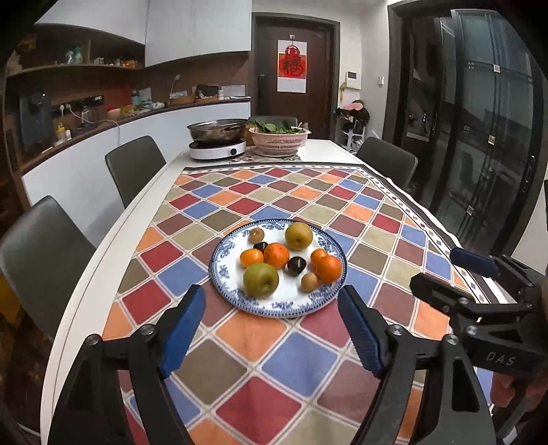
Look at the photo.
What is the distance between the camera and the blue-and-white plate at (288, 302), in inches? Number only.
10.7
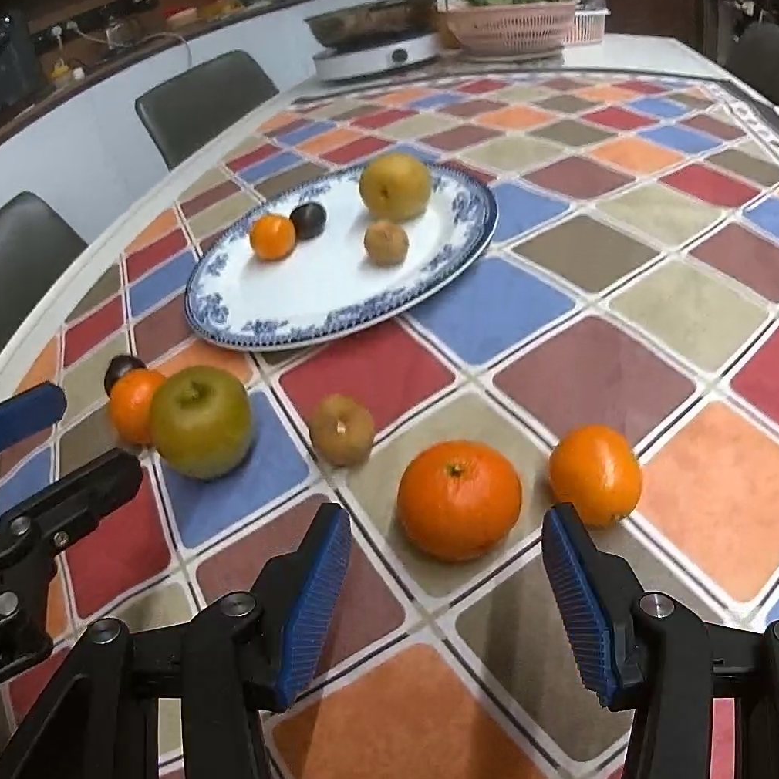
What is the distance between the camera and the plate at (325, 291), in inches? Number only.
10.7
